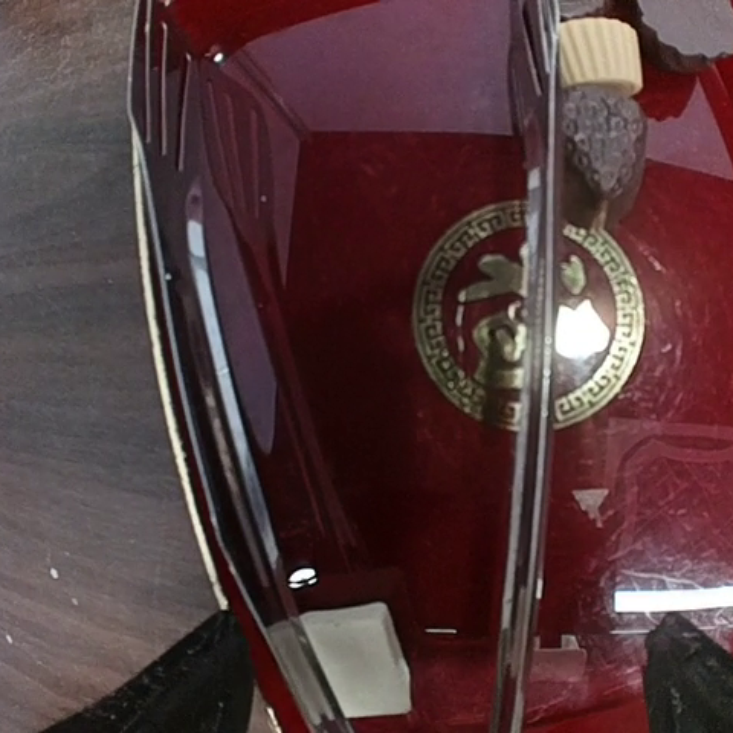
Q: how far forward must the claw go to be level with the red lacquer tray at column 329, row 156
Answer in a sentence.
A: Only counting the approach direction, the red lacquer tray at column 329, row 156 is forward of the fingertip plane by 7.1cm.
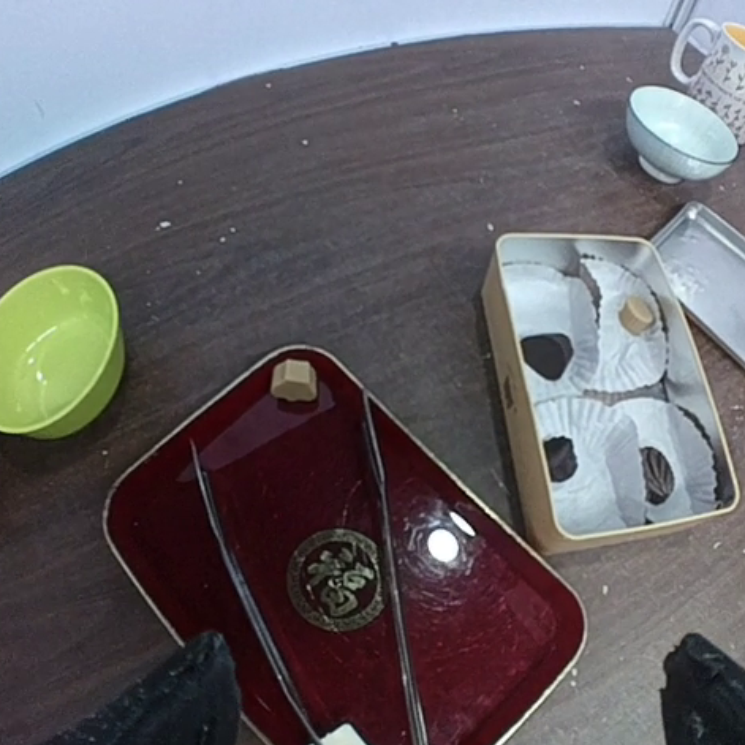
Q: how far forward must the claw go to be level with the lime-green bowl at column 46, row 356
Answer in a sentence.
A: Only counting the approach direction, the lime-green bowl at column 46, row 356 is forward of the fingertip plane by 20.8cm.
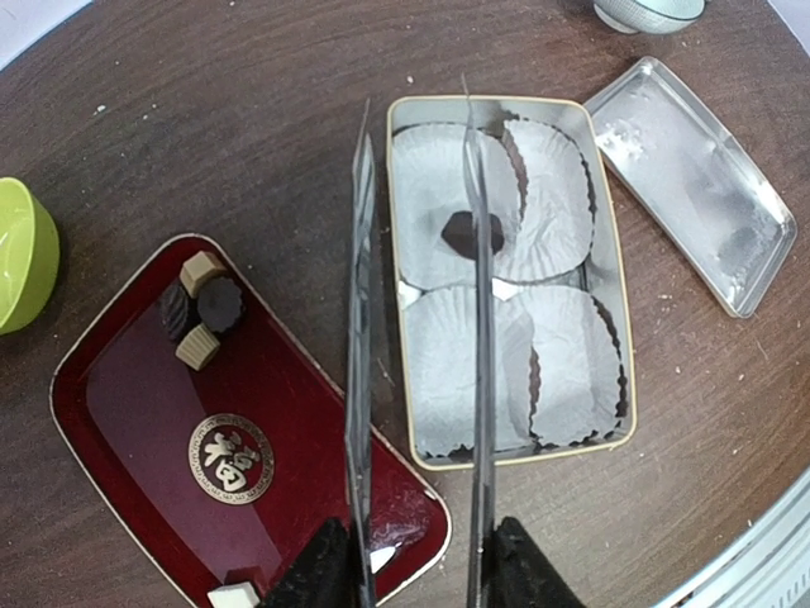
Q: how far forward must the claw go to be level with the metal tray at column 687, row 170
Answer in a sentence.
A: Only counting the approach direction, the metal tray at column 687, row 170 is forward of the fingertip plane by 22.5cm.
